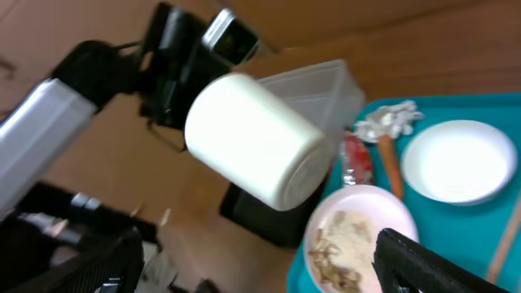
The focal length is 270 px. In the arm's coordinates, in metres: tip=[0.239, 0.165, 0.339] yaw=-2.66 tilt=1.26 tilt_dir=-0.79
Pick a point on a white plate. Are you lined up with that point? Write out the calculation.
White plate: at (460, 155)
Spot straight below the gripper: below the image
Offset right in the image ~ 0.080 m
Offset up in the image ~ 0.196 m
Image right, in the arm's axes = (cos(yaw), sin(yaw)) = (cos(-2.66), sin(-2.66)) = (-0.886, -0.463)
Image up, in the arm's axes = (-sin(yaw), cos(yaw)) = (0.463, -0.886)
Move = offset right * image right + offset up * image up = 0.080 * (-0.886, -0.463) + 0.196 * (0.463, -0.886) = (0.020, -0.211) m
Goal = tip + move = (0.239, 0.165) + (0.020, -0.211) = (0.259, -0.046) m
Distance to move = sqrt(0.020**2 + (-0.211)**2) = 0.212 m
Lined up (within 0.02 m)? 0.212 >= 0.02, so no
